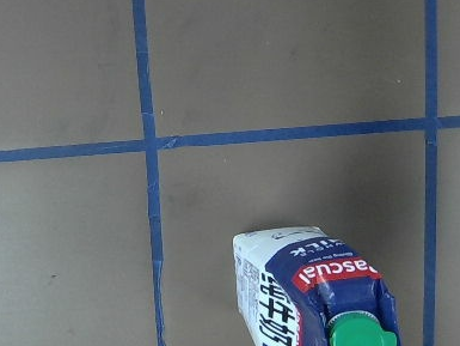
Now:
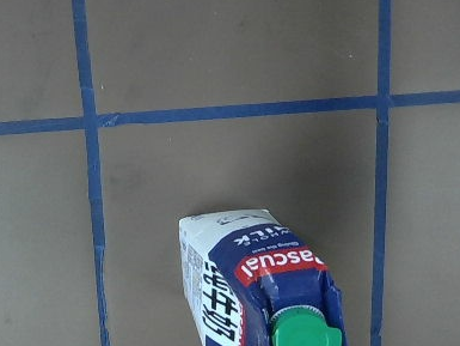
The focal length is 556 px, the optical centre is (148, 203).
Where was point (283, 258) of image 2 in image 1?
[339, 266]
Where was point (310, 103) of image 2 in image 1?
[359, 125]
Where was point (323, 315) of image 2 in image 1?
[378, 320]
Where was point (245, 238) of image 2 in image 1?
[301, 250]
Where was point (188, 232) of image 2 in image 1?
[243, 247]
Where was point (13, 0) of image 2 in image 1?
[82, 34]
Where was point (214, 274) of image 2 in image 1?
[271, 284]
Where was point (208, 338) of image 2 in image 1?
[265, 345]
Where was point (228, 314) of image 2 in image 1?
[285, 321]
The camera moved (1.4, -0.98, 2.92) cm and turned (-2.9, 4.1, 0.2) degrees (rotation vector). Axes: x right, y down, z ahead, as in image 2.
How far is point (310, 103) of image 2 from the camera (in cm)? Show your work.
Same point in image 1: (359, 125)
Lens distortion: small
Without the rotation = (359, 125) rotated by (2.9, -4.1, -0.2) degrees = (316, 98)
Parallax in x = 316 - 310 = 6 px, too small to triangulate
Depth by eye ≈ 44.7 cm
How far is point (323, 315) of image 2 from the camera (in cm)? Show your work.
Same point in image 1: (378, 320)
Lens distortion: small
Without the rotation = (378, 320) rotated by (2.9, -4.1, -0.2) degrees = (331, 288)
Parallax in y = 288 - 315 = -27 px
Pixels from centre = 288 - 203 = 85 px
Depth = (focal length · move down - pixels from centre · move ahead) / parallax = (556 · (-0.98) - 85 · 2.92) / (-27) = (-544.88 - 248.2) / (-27) = -793.08 / (-27) = 29.4 cm
